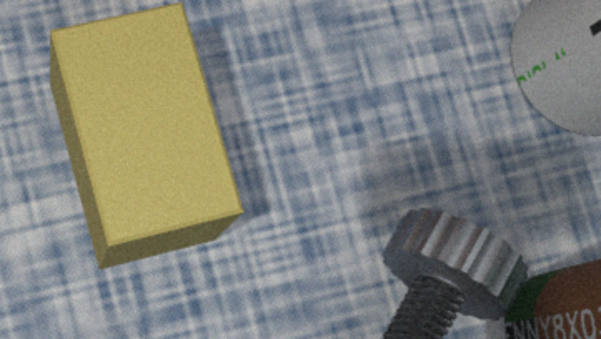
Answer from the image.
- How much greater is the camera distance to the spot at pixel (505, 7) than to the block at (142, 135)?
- That's about 11.3 cm.
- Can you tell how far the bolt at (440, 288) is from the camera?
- Looks like 33.7 cm.
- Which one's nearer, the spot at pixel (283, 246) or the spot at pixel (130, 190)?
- It looks like the spot at pixel (130, 190) is nearer.
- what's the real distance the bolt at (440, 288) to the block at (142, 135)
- Looks like 12.0 cm.
